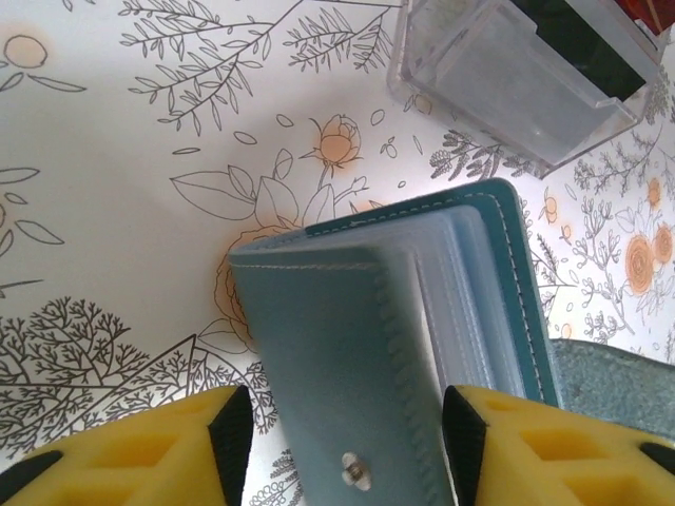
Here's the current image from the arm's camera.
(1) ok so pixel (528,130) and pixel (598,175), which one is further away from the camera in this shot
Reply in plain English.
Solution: Probably pixel (598,175).
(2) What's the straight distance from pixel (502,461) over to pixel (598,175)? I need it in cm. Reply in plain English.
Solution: It's about 24.0 centimetres.
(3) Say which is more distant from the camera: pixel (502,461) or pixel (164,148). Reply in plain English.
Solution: The more distant is pixel (164,148).
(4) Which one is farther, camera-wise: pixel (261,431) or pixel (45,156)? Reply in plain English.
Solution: Looks like pixel (261,431).
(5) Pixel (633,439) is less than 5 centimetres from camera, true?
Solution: No
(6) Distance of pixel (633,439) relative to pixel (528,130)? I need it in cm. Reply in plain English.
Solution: Looks like 14.9 centimetres.
